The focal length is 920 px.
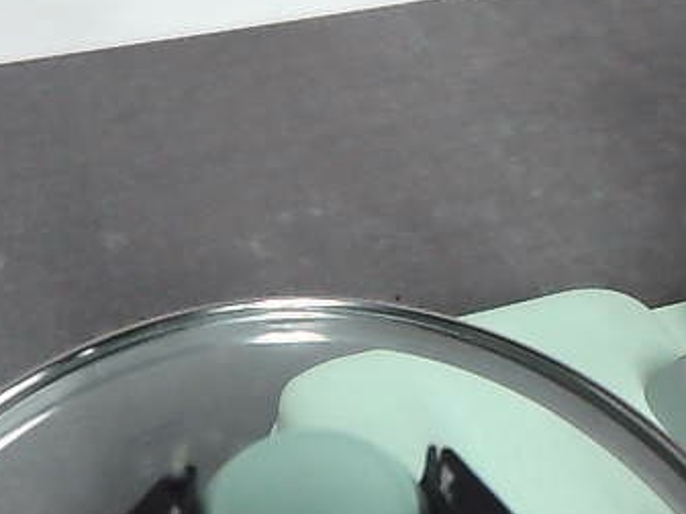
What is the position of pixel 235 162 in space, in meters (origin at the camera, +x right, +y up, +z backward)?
(-0.068, 0.061, -0.588)

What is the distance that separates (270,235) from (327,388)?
36.8cm

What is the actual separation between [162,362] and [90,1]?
0.528 metres

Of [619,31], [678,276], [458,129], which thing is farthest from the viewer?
[619,31]

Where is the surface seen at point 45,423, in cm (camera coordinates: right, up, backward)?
(-5.5, -3.1, -16.9)

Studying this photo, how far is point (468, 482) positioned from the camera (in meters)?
0.107

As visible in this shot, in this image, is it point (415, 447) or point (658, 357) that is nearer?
point (415, 447)

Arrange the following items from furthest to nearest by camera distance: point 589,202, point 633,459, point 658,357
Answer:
1. point 589,202
2. point 658,357
3. point 633,459

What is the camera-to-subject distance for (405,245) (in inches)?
21.14

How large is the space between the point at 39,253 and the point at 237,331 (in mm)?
372

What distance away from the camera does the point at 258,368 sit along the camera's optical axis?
0.179 metres

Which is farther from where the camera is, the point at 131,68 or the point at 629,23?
the point at 629,23

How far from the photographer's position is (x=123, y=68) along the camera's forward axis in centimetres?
65.9

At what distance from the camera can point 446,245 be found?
1.765 feet

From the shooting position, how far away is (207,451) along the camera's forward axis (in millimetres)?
169

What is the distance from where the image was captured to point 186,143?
60.0 cm

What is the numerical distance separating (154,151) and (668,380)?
363 millimetres

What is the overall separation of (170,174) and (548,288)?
9.44 inches

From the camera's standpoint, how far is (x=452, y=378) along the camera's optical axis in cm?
18.0

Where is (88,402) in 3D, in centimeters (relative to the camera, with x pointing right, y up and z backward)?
(-4.8, -2.7, -17.2)

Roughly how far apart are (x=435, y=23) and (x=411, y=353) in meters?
0.571

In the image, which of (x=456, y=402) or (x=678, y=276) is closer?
(x=456, y=402)

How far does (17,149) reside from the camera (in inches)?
23.09
